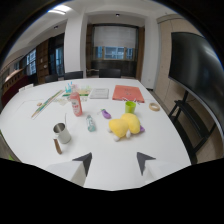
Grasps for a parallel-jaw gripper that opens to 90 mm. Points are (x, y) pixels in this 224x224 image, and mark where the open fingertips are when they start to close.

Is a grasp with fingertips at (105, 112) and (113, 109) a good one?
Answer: No

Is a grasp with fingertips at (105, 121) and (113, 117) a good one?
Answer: No

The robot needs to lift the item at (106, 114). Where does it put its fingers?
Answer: [[98, 113], [107, 110]]

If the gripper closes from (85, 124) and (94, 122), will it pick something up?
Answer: Yes

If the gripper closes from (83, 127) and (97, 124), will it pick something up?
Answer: Yes

